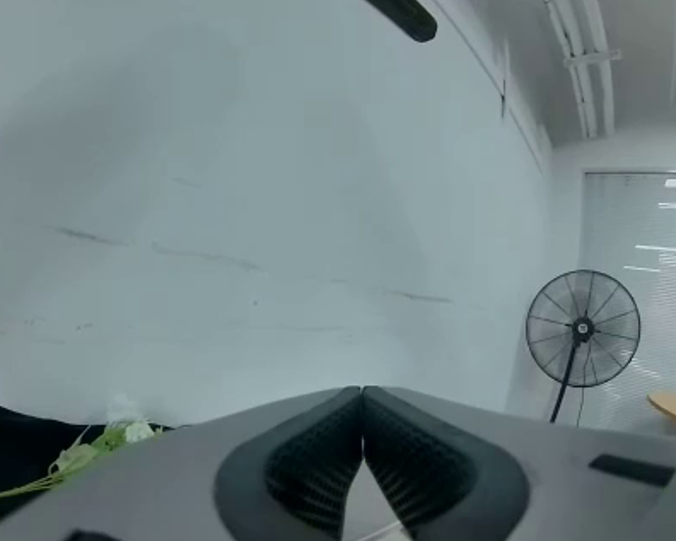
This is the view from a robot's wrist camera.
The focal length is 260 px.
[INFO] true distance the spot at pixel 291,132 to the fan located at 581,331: 189.7cm
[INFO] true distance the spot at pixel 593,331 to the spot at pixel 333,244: 176.6cm
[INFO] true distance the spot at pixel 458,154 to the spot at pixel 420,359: 70.7cm
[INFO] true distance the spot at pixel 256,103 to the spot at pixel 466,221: 77.3cm
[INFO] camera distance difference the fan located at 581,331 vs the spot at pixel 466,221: 35.2cm
